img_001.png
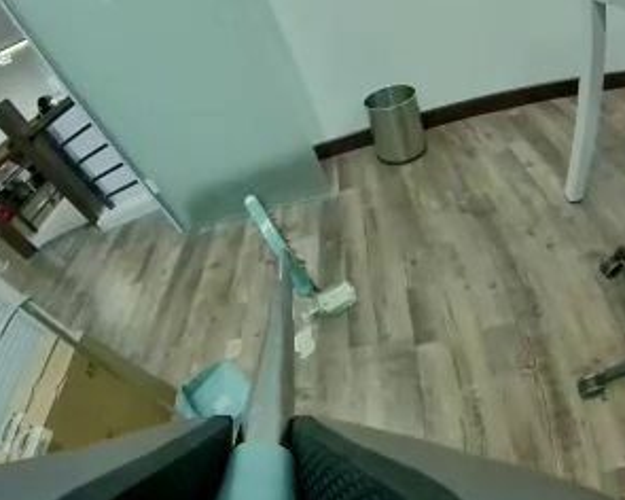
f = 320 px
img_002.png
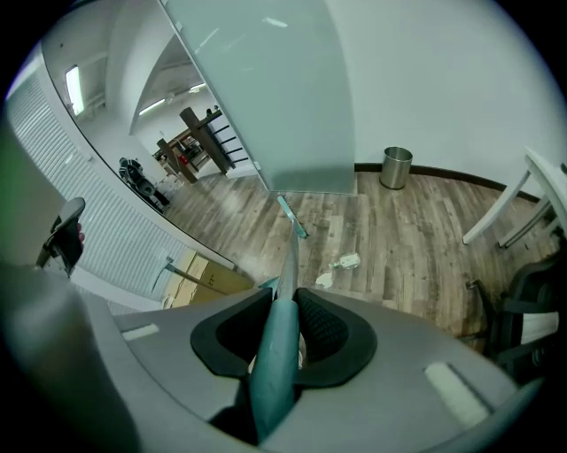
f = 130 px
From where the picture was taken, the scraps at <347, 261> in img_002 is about 0.76 m away.
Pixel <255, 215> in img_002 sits 1.32 m from the camera.
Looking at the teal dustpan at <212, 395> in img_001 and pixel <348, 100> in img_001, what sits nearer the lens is the teal dustpan at <212, 395> in img_001.
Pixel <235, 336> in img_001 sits 1.12 m from the camera.
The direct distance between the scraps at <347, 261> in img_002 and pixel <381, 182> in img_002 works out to 0.82 m.
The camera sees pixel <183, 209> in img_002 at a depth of 2.15 m.
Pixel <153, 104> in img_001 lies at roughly 1.19 m from the camera.
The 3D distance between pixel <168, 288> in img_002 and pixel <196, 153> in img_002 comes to 4.72 m.
